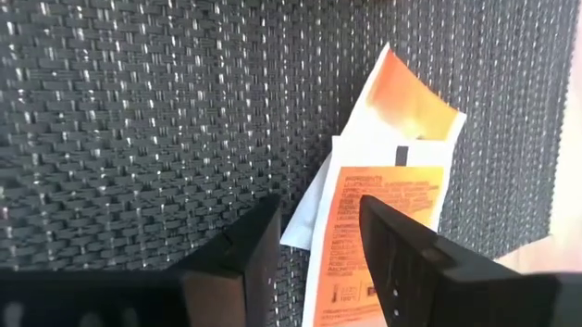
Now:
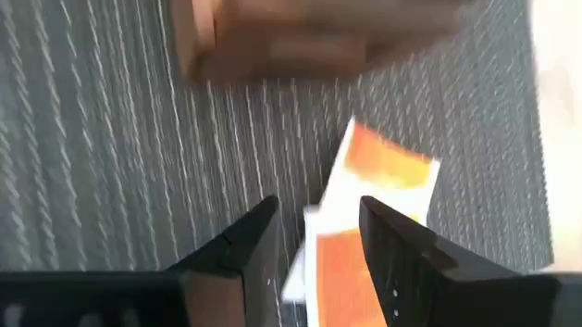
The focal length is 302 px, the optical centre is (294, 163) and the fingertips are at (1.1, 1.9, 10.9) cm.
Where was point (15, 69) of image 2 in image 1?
out of view
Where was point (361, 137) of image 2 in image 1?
[392, 70]
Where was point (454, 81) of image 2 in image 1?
[495, 24]
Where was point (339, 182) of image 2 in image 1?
[361, 117]
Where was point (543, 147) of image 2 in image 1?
[564, 117]
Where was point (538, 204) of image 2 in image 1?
[547, 176]
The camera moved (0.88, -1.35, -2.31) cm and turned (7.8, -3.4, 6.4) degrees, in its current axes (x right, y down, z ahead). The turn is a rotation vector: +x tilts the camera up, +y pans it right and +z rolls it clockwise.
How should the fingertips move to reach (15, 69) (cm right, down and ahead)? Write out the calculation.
In image 1: out of view, so can't triangulate
Depth: about 9.8 cm
Right of the camera = (x - centre x) * depth / focal length = (15 - 294) * 9.8 / 302 = -9.1 cm
Down from the camera = (y - centre y) * depth / focal length = (69 - 163) * 9.8 / 302 = -3.1 cm
From the fingertips = (right, down, depth) - fingertips = (-9.1, -3.1, 9.8) - (1.1, 1.9, 10.9) = (-10.2, -5.0, -1.1) cm
If I closed now, would that point be between the fingertips? no
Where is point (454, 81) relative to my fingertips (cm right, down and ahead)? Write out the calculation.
In image 1: (495, 24)
Lens distortion: small
With the camera's turn undone = (495, 24) rotated by (-7.8, 3.4, -6.4) degrees = (495, 45)
Parallax in x = 495 - 454 = 41 px
Pixels from centre = 495 - 294 = 201 px
Depth = (focal length * move right - pixels from centre * move ahead) / parallax = (302 * 0.88 - 201 * (-2.31)) / 41 = (265.76 - (-464.31)) / 41 = 730.07 / 41 = 17.8 cm
Right of the camera = (x - centre x) * depth / focal length = (454 - 294) * 17.8 / 302 = 9.4 cm
Down from the camera = (y - centre y) * depth / focal length = (81 - 163) * 17.8 / 302 = -4.8 cm
From the fingertips = (right, down, depth) - fingertips = (9.4, -4.8, 17.8) - (1.1, 1.9, 10.9) = (8.3, -6.7, 6.9) cm
If I closed now, would that point be between the fingertips? no
